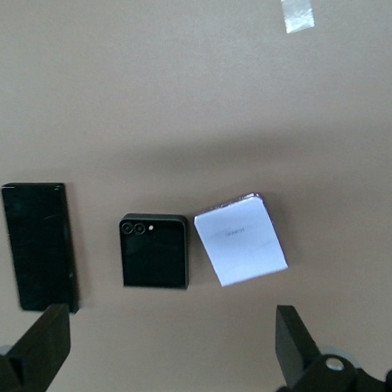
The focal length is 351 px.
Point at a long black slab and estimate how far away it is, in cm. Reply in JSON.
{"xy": [39, 245], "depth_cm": 39.0}
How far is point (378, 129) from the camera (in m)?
0.33
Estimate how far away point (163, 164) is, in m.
0.36
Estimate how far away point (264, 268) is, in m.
0.36
